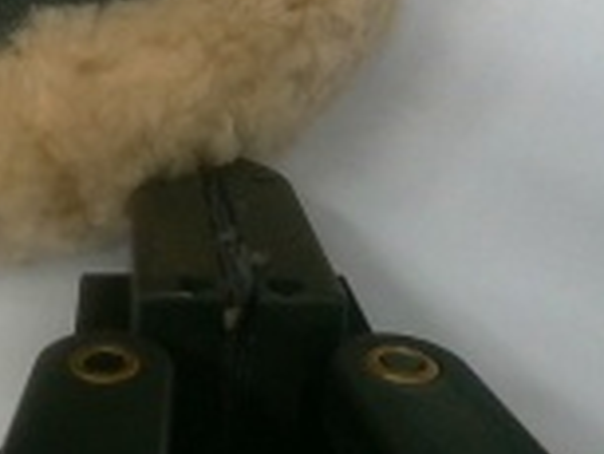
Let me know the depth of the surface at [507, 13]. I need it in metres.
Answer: 0.13
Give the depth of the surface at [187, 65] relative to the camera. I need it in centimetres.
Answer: 9
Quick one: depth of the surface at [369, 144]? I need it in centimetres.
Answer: 12
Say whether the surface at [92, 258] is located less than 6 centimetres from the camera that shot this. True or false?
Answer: false
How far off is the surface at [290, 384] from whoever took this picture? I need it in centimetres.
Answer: 8
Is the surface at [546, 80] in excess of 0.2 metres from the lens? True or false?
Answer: false
